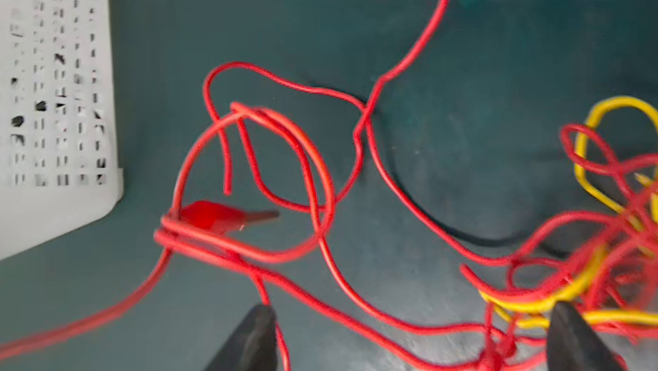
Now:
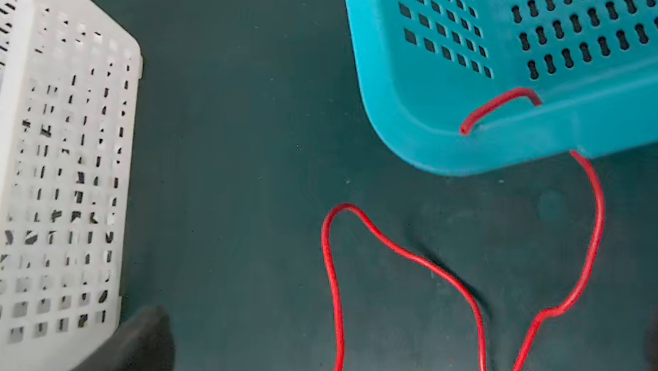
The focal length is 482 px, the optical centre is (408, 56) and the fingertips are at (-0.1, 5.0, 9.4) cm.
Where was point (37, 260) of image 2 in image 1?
[28, 139]
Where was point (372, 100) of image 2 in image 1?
out of view
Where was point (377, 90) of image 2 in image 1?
out of view
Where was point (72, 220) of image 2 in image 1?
[59, 109]
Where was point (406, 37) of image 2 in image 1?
out of view
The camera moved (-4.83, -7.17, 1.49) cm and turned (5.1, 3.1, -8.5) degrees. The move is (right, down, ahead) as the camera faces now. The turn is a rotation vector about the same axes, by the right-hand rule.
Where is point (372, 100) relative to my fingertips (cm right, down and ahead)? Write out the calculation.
Match in image 1: out of view, so can't triangulate
Depth by eye ≈ 16.1 cm
Right of the camera = (x - centre x) × depth / focal length = (372 - 408) × 16.1 / 482 = -1.2 cm
Down from the camera = (y - centre y) × depth / focal length = (100 - 56) × 16.1 / 482 = 1.5 cm
From the fingertips = (right, down, depth) - fingertips = (-1.2, 1.5, 16.1) - (-0.1, 5.0, 9.4) = (-1.1, -3.5, 6.7) cm
Between the fingers? no
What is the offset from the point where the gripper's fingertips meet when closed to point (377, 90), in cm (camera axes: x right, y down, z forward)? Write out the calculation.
Match in image 1: out of view, so can't triangulate
Depth by eye ≈ 16.1 cm
Right of the camera = (x - centre x) × depth / focal length = (377 - 408) × 16.1 / 482 = -1.0 cm
Down from the camera = (y - centre y) × depth / focal length = (90 - 56) × 16.1 / 482 = 1.1 cm
From the fingertips = (right, down, depth) - fingertips = (-1.0, 1.1, 16.1) - (-0.1, 5.0, 9.4) = (-0.9, -3.9, 6.7) cm
Between the fingers? no
